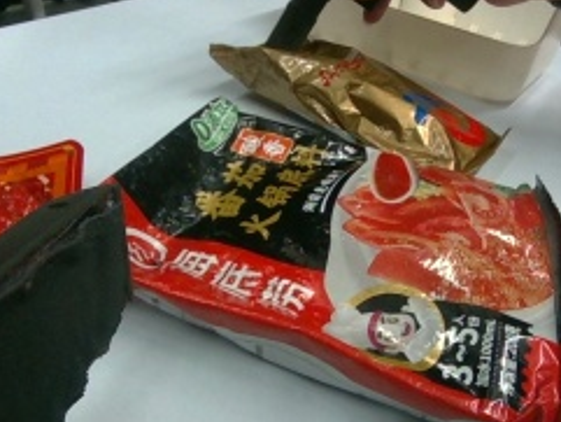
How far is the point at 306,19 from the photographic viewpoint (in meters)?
0.337

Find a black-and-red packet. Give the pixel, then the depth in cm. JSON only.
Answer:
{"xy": [343, 271], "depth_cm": 19.9}

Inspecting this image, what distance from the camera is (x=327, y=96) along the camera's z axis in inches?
12.45

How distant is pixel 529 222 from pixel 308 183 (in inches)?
4.07

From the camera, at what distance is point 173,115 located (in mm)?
336

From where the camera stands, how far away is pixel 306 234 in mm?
219

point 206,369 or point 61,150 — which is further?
point 61,150

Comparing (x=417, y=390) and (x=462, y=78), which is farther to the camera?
(x=462, y=78)

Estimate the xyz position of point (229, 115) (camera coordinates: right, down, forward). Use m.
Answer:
(-0.028, -0.054, 0.289)

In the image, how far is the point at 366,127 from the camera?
30.7 centimetres

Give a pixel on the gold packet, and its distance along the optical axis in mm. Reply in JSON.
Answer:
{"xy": [368, 101], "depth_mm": 311}

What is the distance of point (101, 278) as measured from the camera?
0.081 m

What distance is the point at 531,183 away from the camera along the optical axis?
30.2 cm

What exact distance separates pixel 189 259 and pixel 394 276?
0.082 m

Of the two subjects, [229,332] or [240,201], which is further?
[240,201]

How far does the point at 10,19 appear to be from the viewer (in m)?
2.038

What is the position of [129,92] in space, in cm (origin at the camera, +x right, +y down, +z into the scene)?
(-10.4, -8.3, 35.8)

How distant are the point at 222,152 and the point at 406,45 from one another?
0.208 m

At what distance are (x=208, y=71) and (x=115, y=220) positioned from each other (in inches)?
12.96
